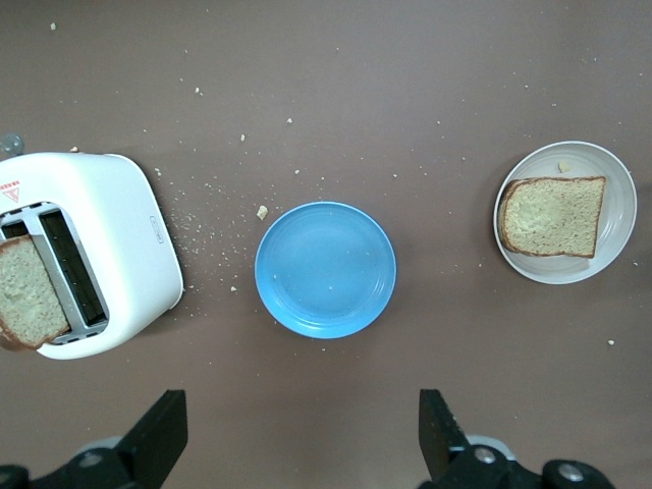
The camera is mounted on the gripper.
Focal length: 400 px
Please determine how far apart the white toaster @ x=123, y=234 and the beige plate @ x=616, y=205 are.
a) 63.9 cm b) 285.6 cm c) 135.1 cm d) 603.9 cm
a) 63.9 cm
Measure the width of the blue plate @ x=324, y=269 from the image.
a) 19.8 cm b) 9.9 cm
a) 19.8 cm
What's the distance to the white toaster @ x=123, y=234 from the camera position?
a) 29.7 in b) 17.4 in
b) 17.4 in
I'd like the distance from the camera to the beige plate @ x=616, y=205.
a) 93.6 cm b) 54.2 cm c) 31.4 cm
b) 54.2 cm
